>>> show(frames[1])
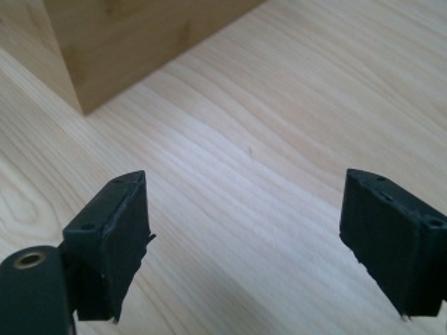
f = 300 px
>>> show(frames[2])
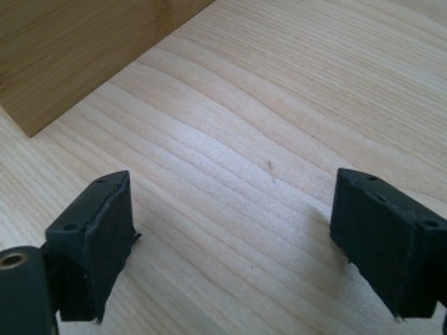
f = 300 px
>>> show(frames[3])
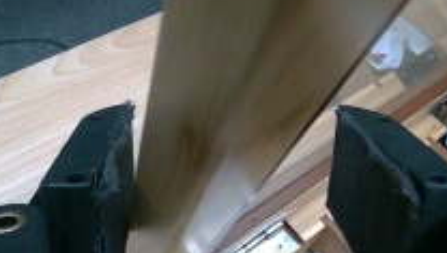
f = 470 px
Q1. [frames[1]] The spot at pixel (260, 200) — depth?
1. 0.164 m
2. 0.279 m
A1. 1. 0.164 m

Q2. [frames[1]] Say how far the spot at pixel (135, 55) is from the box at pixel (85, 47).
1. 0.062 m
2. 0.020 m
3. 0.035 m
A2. 3. 0.035 m

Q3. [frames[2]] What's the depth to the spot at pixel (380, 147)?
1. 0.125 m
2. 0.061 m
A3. 1. 0.125 m

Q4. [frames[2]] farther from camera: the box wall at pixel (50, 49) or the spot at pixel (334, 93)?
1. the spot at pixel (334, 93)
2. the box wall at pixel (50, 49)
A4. 1. the spot at pixel (334, 93)

